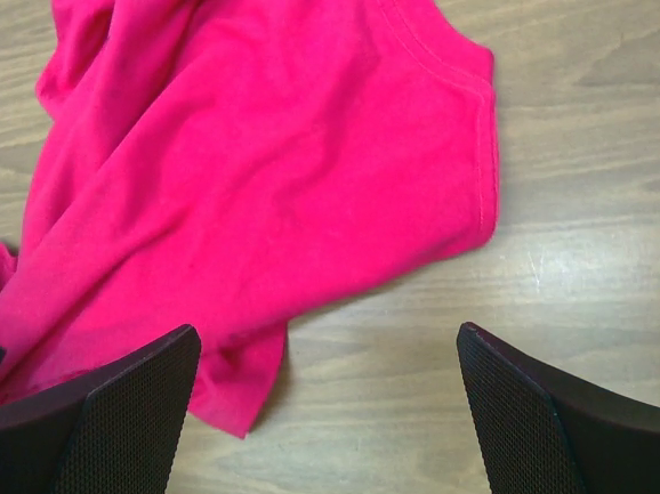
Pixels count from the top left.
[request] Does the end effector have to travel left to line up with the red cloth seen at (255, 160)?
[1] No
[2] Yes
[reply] 2
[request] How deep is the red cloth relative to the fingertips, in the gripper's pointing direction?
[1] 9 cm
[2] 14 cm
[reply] 2
